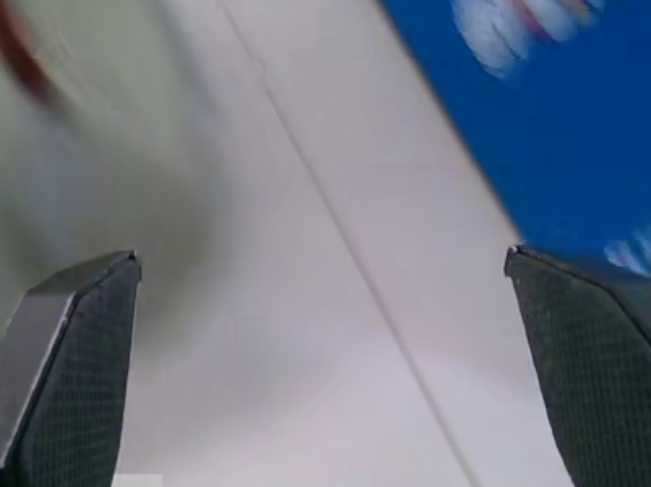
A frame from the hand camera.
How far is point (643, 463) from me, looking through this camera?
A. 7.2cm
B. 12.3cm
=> A.
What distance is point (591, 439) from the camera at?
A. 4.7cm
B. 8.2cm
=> B.
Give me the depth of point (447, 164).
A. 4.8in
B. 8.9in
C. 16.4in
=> C.
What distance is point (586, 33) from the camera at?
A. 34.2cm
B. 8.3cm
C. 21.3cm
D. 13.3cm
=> A.
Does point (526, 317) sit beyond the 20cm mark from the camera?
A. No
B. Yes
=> A.
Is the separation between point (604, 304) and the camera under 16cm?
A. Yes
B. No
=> A.
